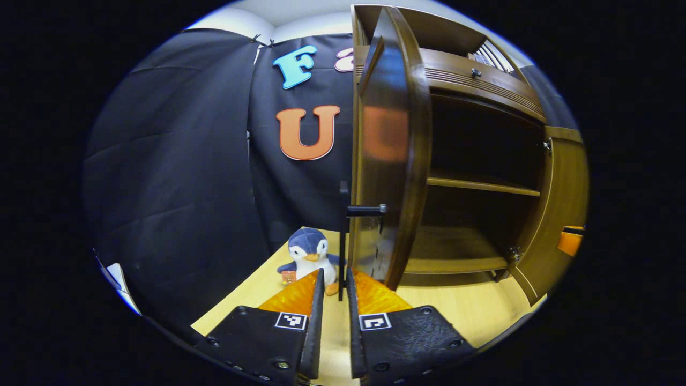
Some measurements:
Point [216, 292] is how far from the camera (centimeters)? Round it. Maybe 50 cm.
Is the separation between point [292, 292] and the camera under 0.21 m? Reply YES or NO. YES.
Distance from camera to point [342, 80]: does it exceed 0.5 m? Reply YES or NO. YES.
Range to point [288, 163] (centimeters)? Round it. 74 cm from the camera.
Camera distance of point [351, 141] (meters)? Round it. Maybe 0.69 m.
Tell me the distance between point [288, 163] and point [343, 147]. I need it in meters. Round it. 0.26 m
